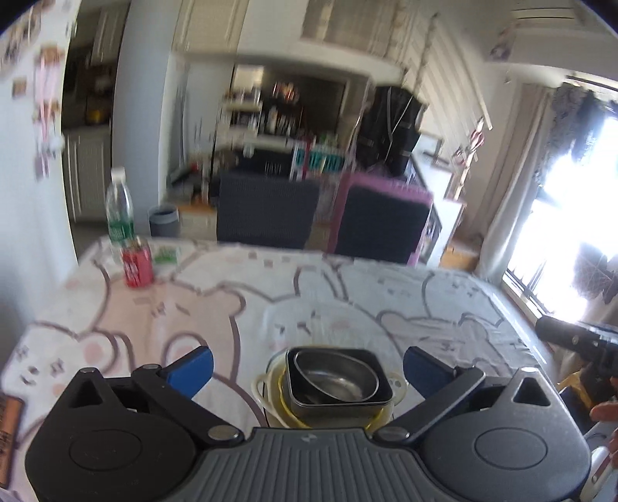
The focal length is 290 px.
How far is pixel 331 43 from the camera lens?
1.46 meters

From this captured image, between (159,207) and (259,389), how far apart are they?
2.11 m

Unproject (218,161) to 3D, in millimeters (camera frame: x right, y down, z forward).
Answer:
(-685, -927, 2009)

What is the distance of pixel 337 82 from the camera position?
2043 millimetres

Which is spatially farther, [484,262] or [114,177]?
[484,262]

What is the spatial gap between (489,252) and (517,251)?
1.382 ft

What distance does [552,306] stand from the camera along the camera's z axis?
6.676 ft

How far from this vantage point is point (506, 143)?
2.37 meters

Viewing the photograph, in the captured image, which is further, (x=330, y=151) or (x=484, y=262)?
(x=484, y=262)

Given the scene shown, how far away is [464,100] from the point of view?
1.77m

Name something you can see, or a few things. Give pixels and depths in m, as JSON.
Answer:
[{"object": "table", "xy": [348, 294], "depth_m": 0.684}]

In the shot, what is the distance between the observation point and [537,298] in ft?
7.31

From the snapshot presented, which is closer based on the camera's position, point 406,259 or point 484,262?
point 406,259

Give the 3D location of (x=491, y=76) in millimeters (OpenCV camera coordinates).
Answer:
(1925, -2151, 1963)

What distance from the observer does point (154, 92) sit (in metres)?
1.51

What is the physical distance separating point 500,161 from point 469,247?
1.10 metres

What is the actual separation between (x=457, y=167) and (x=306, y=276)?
215.9 centimetres

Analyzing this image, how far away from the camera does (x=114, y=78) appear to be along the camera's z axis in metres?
1.41
